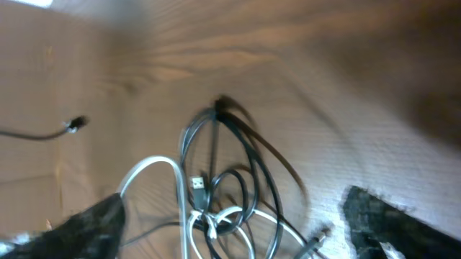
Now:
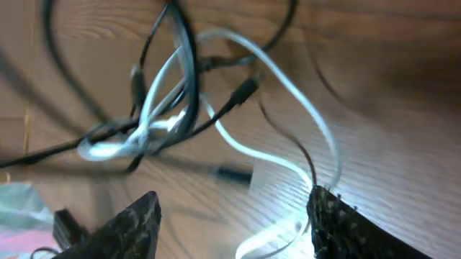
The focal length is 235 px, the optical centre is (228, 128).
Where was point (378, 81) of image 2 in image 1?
[215, 94]
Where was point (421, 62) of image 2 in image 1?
[229, 77]
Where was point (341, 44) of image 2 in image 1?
[196, 74]
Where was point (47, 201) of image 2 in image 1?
hidden
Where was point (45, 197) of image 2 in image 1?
hidden
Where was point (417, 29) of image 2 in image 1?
[223, 56]
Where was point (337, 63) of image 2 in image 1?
[197, 87]
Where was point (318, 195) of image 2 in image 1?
on the gripper
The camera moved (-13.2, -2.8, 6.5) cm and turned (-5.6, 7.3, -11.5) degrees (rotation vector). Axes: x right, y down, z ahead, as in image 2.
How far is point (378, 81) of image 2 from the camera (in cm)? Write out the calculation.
Same point in image 1: (215, 94)
Lens distortion: small
Without the rotation = (215, 94) rotated by (5.6, -7.3, 11.5) degrees = (194, 65)
Shift in x = 194 - 378 = -184 px
Pixels from centre = 194 - 228 = -34 px
Depth = (focal length · move right - pixels from centre · move ahead) / shift = (235 · (-13.2) - (-34) · 6.5) / (-184) = (-3102 - (-221)) / (-184) = -2881 / (-184) = 15.7 cm
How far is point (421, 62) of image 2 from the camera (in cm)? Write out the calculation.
Same point in image 1: (229, 77)
Lens distortion: small
Without the rotation = (229, 77) rotated by (5.6, -7.3, 11.5) degrees = (212, 50)
Shift in x = 212 - 421 = -209 px
Pixels from centre = 212 - 228 = -16 px
Depth = (focal length · move right - pixels from centre · move ahead) / shift = (235 · (-13.2) - (-16) · 6.5) / (-209) = (-3102 - (-104)) / (-209) = -2998 / (-209) = 14.3 cm
